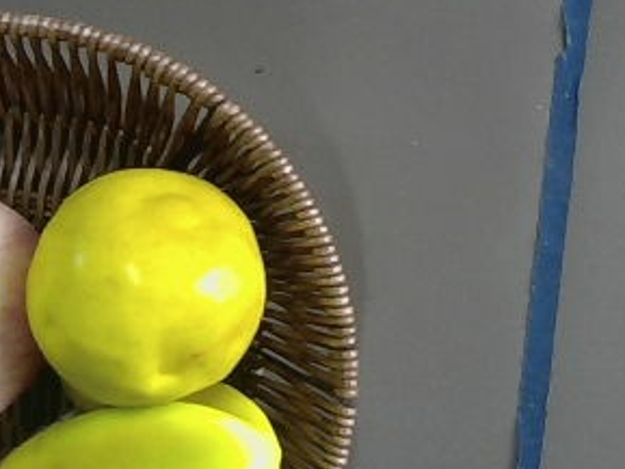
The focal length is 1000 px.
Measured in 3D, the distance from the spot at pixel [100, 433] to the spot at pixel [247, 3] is 15.2 centimeters.
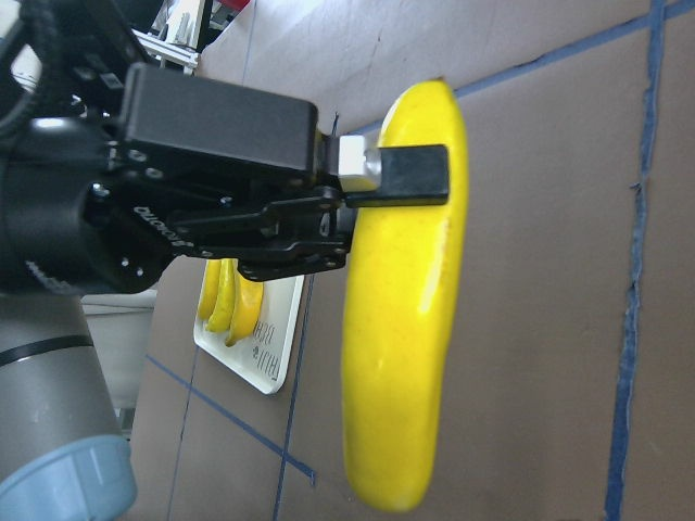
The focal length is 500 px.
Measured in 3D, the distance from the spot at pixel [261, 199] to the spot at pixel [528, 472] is 27.1 centimeters.
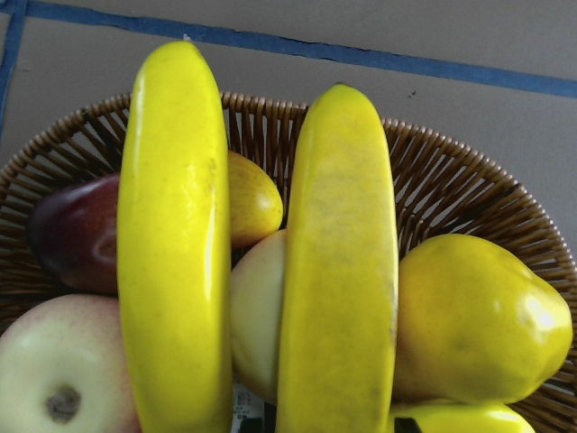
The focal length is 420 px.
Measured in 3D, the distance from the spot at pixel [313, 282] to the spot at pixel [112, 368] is 9.8 centimeters.
